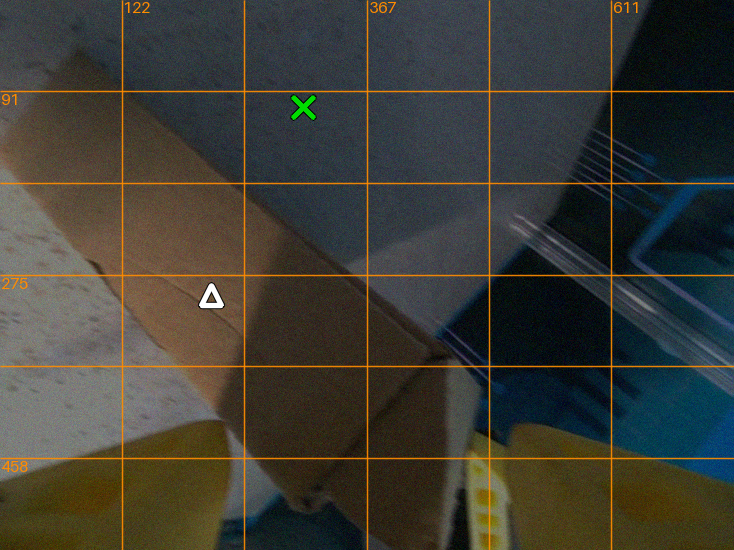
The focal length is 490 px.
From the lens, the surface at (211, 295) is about eleven centimetres away.
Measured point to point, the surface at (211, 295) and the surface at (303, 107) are fifteen centimetres apart.
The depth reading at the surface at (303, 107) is twenty-three centimetres.
